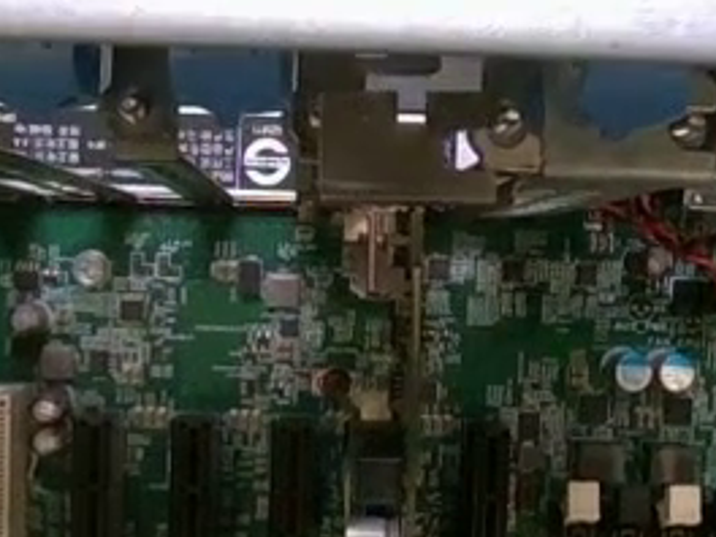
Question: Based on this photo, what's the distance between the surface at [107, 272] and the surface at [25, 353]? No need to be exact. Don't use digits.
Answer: One inch.

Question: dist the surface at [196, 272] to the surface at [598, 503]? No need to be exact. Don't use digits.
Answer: Four inches.

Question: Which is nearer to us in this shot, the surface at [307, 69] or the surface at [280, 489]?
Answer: The surface at [307, 69].

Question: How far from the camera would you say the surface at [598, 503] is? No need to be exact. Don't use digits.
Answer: Eight inches.

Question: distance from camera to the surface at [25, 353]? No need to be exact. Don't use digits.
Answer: Nine inches.

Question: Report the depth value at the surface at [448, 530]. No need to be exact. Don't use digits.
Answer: Nine inches.

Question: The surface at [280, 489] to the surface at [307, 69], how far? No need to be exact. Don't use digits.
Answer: Five inches.

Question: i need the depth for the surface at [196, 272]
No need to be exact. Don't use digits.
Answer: Nine inches.

